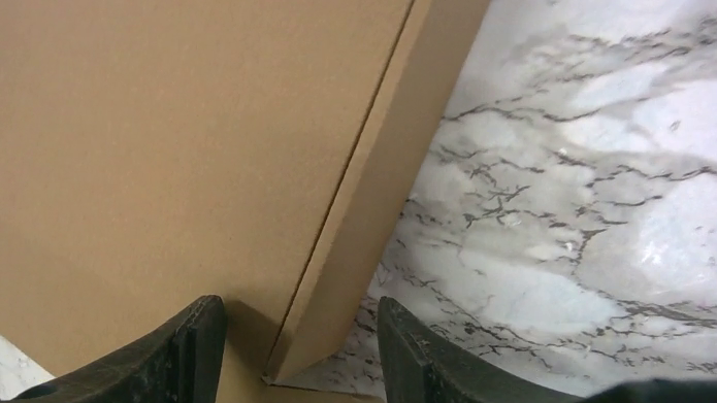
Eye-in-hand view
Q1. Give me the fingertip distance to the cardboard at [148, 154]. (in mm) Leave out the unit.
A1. 80

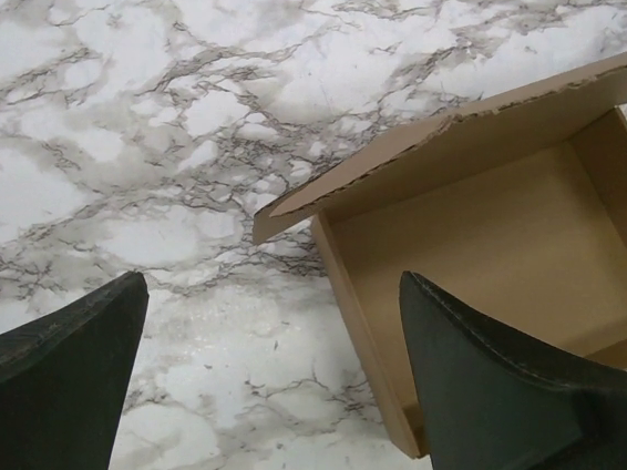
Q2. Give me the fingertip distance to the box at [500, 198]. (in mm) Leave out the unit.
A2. 332

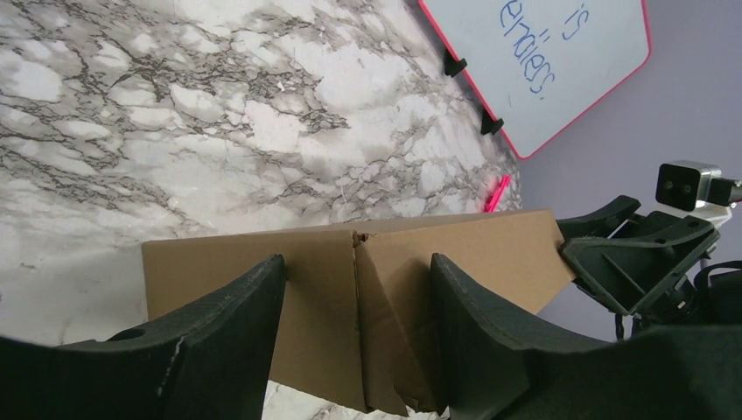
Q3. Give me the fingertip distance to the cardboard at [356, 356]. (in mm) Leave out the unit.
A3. 35

